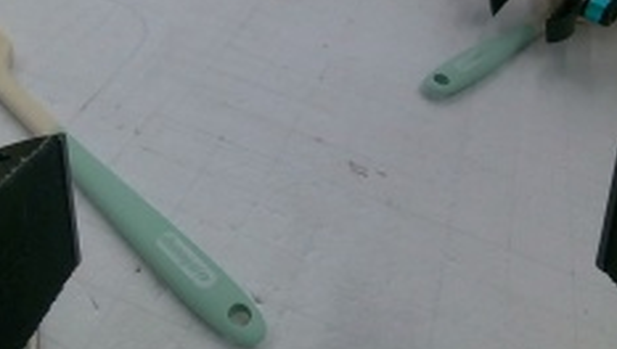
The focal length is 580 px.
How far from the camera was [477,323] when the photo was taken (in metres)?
0.201

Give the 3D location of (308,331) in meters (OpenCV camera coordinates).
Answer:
(0.000, 0.049, 0.185)

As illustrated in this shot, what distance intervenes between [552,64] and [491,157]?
10.2cm

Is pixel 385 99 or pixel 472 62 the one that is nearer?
pixel 385 99

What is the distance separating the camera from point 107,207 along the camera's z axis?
0.194m

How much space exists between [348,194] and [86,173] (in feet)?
0.324

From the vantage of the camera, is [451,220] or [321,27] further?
[321,27]

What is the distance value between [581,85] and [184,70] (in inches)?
8.47

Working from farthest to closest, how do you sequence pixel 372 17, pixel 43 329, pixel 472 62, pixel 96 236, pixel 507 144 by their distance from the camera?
pixel 372 17 > pixel 472 62 > pixel 507 144 > pixel 96 236 > pixel 43 329

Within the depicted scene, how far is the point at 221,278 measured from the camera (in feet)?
0.599

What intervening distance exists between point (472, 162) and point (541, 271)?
0.184 feet

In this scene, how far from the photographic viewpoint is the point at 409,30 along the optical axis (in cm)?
32.1

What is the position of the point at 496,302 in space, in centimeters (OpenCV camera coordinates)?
(6.6, 4.5, 20.9)

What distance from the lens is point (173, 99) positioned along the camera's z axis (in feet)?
0.800

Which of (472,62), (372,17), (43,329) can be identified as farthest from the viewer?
(372,17)

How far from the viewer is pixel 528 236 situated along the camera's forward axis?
234mm

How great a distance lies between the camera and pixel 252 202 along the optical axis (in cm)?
21.6

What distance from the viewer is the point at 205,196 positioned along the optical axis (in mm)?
213

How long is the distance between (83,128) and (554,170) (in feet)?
0.673

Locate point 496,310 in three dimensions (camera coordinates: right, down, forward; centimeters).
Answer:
(6.5, 4.7, 20.7)

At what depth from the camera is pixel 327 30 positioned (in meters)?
0.304

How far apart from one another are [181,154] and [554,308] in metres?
0.149

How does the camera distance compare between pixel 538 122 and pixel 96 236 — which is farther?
pixel 538 122
